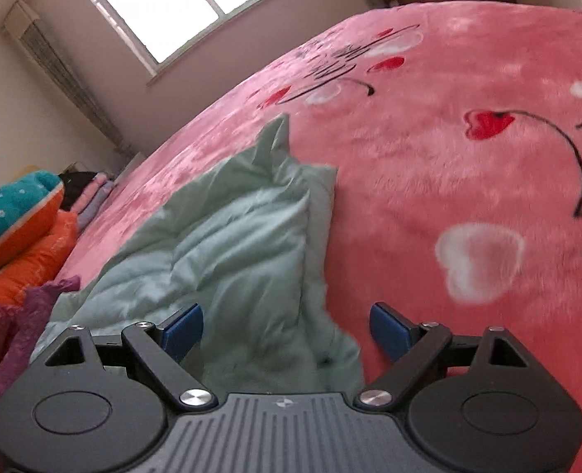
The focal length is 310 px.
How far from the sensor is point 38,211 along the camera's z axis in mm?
742

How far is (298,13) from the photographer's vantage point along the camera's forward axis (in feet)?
5.801

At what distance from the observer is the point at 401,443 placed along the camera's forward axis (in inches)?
1.73

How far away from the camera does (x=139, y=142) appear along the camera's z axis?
7.146ft

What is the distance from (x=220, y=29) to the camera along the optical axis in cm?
179.2

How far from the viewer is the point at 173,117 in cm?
211.3

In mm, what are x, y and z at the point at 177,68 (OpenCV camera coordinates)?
(-834, -1238, 1913)

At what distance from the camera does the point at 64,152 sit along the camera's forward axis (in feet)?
5.512

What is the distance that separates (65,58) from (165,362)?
2.694 m

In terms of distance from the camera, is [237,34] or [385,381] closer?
[385,381]

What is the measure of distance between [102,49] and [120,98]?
461mm

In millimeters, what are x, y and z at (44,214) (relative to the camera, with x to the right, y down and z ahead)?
(-808, -79, 770)

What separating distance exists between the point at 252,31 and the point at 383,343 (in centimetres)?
229.8

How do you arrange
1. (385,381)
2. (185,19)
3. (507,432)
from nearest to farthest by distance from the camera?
(507,432)
(385,381)
(185,19)

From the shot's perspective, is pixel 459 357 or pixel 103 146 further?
pixel 103 146

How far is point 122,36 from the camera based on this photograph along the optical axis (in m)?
1.673

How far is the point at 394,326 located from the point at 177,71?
2373mm

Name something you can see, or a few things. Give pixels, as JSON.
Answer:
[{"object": "pink cover", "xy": [490, 179]}]
